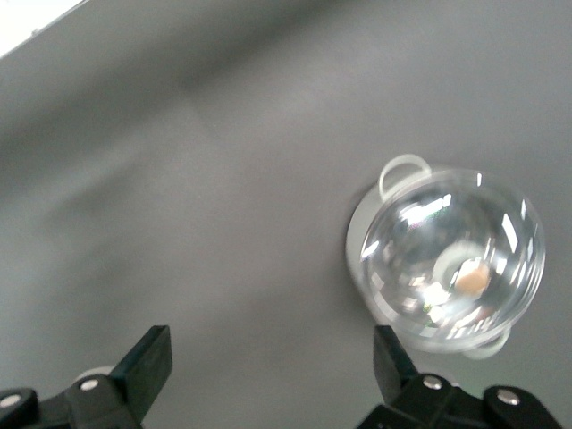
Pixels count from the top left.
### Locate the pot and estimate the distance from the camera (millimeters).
(447, 259), 411 mm

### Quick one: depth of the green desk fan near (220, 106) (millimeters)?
I can't find the green desk fan in this picture.

